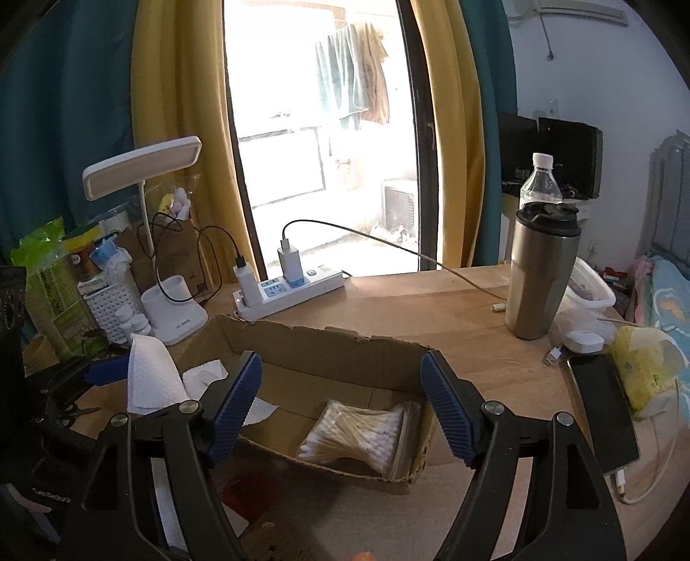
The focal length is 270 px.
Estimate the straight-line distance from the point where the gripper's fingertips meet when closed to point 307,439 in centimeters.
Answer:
11.6

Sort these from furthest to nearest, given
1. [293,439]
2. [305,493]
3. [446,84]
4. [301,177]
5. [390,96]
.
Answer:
[301,177] > [390,96] > [446,84] > [293,439] > [305,493]

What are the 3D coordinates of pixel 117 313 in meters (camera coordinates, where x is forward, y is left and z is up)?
(0.325, 0.370, -0.053)

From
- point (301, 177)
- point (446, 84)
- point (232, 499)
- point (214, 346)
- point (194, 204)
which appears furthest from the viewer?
point (301, 177)

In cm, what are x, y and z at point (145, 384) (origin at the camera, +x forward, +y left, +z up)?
(14.7, 14.5, -7.5)

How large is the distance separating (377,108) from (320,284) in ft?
4.53

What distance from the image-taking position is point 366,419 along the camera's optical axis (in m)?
0.21

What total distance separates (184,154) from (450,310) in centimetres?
42.2

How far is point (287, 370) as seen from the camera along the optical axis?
1.002ft

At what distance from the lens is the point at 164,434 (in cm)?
5.6

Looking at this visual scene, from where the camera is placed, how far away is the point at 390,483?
0.451 feet

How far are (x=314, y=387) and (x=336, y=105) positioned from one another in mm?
1661

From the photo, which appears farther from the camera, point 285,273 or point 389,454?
point 285,273

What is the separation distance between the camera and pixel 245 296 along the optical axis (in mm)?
390

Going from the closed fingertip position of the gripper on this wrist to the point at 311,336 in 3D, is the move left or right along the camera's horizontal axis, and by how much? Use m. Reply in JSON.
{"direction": "left", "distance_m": 0.031}

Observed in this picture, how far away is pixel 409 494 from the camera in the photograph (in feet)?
0.54

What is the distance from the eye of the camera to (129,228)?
0.41 metres

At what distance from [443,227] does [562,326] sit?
28.46 inches

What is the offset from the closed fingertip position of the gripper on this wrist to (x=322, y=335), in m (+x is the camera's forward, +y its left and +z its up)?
(0.134, 0.019, -0.016)

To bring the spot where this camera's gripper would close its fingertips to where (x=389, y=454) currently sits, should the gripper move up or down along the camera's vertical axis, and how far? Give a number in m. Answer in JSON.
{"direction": "down", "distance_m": 0.098}

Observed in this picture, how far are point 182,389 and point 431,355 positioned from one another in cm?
18.3

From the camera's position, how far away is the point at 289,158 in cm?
174.3

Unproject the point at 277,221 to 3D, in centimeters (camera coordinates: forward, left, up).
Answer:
(196.6, 48.4, 46.9)

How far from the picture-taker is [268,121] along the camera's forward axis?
60.69 inches

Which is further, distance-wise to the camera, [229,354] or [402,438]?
[229,354]

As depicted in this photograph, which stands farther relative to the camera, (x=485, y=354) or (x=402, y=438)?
(x=485, y=354)

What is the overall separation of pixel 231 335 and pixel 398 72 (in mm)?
1617
